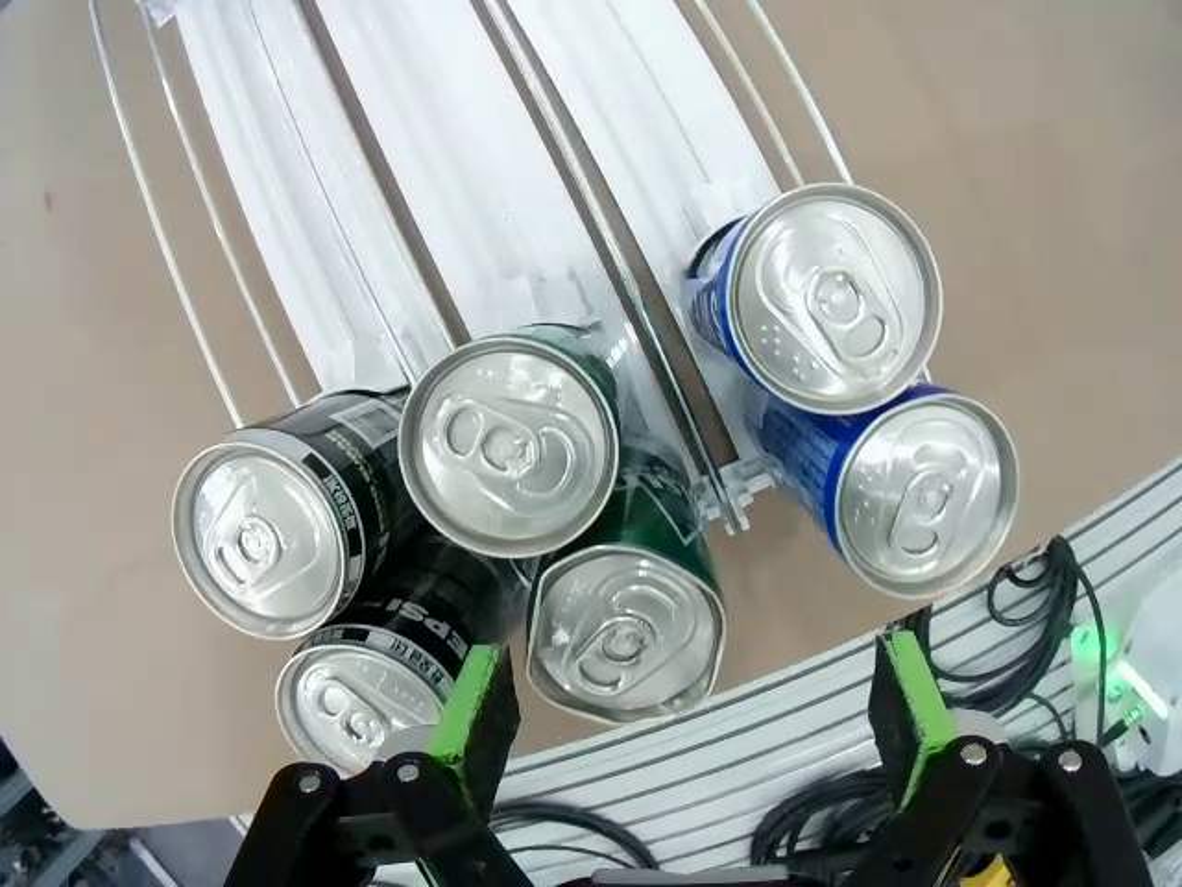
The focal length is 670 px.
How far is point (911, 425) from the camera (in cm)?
14.4
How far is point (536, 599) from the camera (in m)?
0.155
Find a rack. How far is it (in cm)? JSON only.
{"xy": [527, 241], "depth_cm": 26.9}
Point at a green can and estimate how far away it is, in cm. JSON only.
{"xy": [625, 642], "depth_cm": 15.8}
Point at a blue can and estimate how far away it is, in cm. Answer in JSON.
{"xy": [909, 481], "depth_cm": 14.6}
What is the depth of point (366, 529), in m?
0.161
